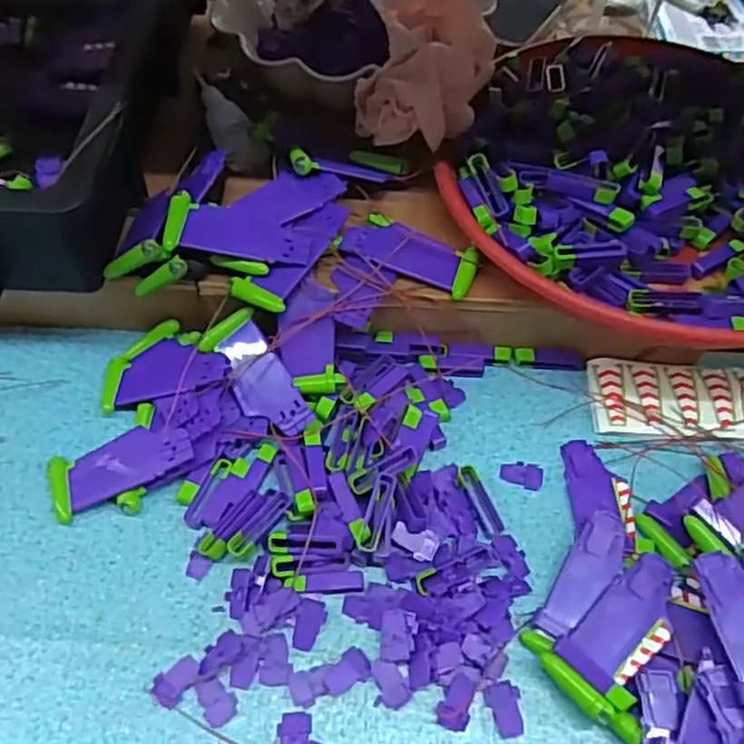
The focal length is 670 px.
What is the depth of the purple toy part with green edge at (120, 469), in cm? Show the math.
Edge pixels: (51, 495), (186, 431)
Real span ≈ 9.2 cm
Span in the image = sqrt((186 - 51)^2 + (495 - 431)^2) = 149 px
Depth = focal length * real span / span in the image = 670 * 9.2 / 149 = 41.4 cm
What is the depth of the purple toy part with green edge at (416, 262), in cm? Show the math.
Edge pixels: (349, 227), (474, 280)
Real span ≈ 9.0 cm
Span in the image = sqrt((474 - 349)^2 + (280 - 227)^2) = 136 px
Depth = focal length * real span / span in the image = 670 * 9.0 / 136 = 44.3 cm
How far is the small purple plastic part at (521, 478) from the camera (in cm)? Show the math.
Edge pixels: (499, 471), (543, 480)
Real span ≈ 2.9 cm
Span in the image = sqrt((543 - 499)^2 + (480 - 471)^2) = 45 px
Depth = focal length * real span / span in the image = 670 * 2.9 / 45 = 43.2 cm
